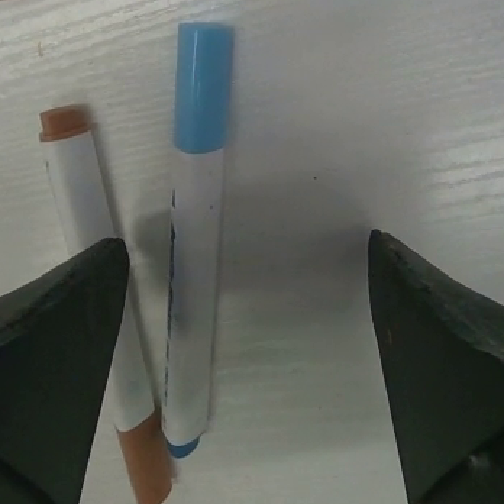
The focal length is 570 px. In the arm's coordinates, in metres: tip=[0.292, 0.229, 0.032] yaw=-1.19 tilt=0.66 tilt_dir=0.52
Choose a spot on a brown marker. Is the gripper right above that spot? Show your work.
Brown marker: at (78, 187)
Going straight down, the gripper lands at: (248, 243)
Offset right in the picture ≈ -0.044 m
Offset up in the picture ≈ 0.017 m
Picture right, in the arm's axes = (cos(yaw), sin(yaw)) = (cos(-1.19), sin(-1.19)) = (0.372, -0.928)
Picture up, in the arm's axes = (-sin(yaw), cos(yaw)) = (0.928, 0.372)
Move = offset right · picture right + offset up · picture up = -0.044 · (0.372, -0.928) + 0.017 · (0.928, 0.372) = (-0.001, 0.047) m
Goal = tip + move = (0.292, 0.229) + (-0.001, 0.047) = (0.291, 0.276) m
Distance to move = √((-0.001)² + 0.047²) = 0.047 m
Lined up (within 0.02 m)? 0.047 ≥ 0.02, so no
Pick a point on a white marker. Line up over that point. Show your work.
White marker: at (207, 42)
Going straight down, the gripper lands at: (248, 243)
Offset right in the picture ≈ -0.008 m
Offset up in the picture ≈ 0.053 m
Picture right, in the arm's axes = (cos(yaw), sin(yaw)) = (cos(-1.19), sin(-1.19)) = (0.372, -0.928)
Picture up, in the arm's axes = (-sin(yaw), cos(yaw)) = (0.928, 0.372)
Move = offset right · picture right + offset up · picture up = -0.008 · (0.372, -0.928) + 0.053 · (0.928, 0.372) = (0.046, 0.027) m
Goal = tip + move = (0.292, 0.229) + (0.046, 0.027) = (0.338, 0.256) m
Distance to move = √(0.046² + 0.027²) = 0.053 m
Lined up already (within 0.02 m)? 0.053 ≥ 0.02, so no
